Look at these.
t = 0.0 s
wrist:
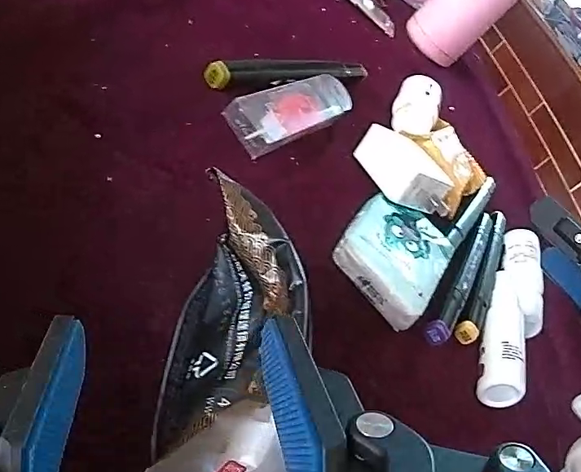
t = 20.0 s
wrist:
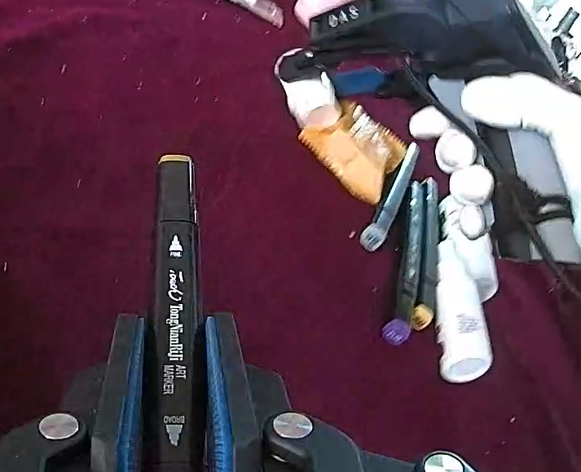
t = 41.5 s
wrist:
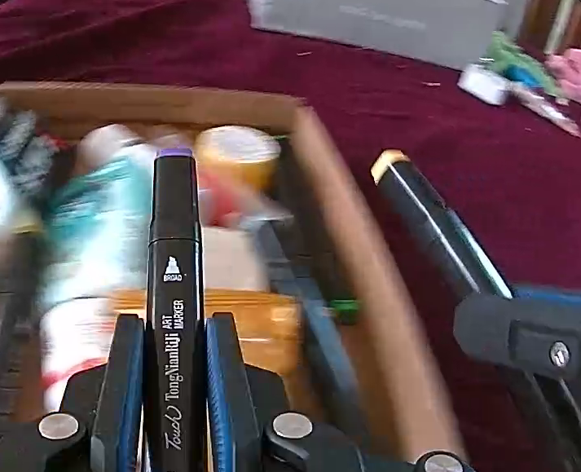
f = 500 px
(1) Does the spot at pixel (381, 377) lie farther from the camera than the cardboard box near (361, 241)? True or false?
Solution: False.
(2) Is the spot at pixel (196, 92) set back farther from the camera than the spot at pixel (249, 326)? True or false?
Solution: True.
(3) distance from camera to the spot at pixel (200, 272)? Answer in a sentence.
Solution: I'd estimate 12.8 centimeters.
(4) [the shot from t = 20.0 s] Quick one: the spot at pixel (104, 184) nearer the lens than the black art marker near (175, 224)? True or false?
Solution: False.
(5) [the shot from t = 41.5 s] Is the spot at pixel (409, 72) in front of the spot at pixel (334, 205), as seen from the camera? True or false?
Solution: False.
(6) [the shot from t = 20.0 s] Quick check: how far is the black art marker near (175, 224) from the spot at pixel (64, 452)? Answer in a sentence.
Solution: I get 7.1 centimeters.
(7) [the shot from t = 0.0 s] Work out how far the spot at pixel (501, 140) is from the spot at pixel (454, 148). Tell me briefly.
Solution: About 19.5 centimeters, straight-line.
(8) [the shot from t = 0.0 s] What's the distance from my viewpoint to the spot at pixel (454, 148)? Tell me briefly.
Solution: Approximately 33.2 centimeters.
